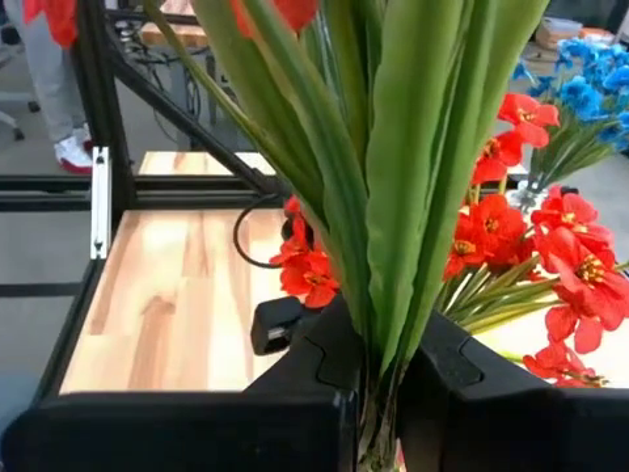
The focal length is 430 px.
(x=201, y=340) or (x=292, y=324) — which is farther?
(x=201, y=340)

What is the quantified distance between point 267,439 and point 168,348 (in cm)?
48.2

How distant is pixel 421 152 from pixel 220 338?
0.462 metres

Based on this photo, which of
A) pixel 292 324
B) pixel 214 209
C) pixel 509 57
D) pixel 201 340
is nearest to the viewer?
pixel 509 57

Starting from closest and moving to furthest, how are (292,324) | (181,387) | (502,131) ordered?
(502,131)
(292,324)
(181,387)

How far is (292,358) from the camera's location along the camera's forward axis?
6.7 cm

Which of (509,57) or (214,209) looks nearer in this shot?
(509,57)

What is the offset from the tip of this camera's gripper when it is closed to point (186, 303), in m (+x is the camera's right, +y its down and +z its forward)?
(-0.172, 0.065, 0.423)

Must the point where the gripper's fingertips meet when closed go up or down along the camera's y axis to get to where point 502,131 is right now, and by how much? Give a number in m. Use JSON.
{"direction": "up", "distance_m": 0.066}

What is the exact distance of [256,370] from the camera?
1.523ft

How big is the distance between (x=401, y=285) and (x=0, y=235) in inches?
87.74

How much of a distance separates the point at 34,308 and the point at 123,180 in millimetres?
1223

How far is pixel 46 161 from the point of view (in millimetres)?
2288

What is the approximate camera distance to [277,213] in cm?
69.2

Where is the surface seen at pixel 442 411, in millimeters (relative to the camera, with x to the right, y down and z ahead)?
(18, 25, 60)

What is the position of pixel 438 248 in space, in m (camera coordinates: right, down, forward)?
(0.022, 0.002, 0.075)

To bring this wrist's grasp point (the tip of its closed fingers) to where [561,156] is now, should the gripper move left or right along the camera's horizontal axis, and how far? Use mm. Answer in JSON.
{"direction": "right", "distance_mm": 315}

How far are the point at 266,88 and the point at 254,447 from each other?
0.196 ft

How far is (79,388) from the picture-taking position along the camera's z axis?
17.13 inches

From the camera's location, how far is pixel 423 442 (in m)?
0.069

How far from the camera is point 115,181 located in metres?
0.632

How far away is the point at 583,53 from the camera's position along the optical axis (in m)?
0.543

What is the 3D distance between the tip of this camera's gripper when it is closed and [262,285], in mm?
466

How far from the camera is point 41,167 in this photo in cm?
225.0

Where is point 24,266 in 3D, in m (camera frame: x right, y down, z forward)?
(-1.133, 0.120, 1.723)

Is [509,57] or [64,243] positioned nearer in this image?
[509,57]

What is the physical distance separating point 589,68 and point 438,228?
0.585 meters
